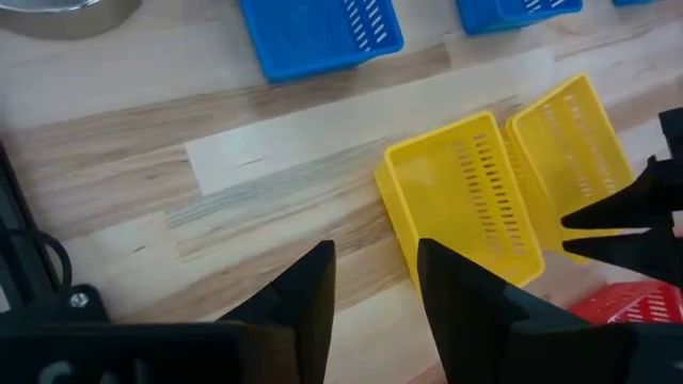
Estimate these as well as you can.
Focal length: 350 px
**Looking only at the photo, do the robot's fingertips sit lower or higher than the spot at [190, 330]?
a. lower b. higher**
b

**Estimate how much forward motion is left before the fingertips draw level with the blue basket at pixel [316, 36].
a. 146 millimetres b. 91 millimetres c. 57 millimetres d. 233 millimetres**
d

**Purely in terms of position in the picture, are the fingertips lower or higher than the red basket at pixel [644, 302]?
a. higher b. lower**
a

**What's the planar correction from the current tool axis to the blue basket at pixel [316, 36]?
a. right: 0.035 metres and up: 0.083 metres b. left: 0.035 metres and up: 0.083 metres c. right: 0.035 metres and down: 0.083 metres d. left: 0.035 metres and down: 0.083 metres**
b

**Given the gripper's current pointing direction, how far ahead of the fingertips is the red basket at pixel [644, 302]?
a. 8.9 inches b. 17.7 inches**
a

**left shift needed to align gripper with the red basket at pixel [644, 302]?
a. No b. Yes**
a

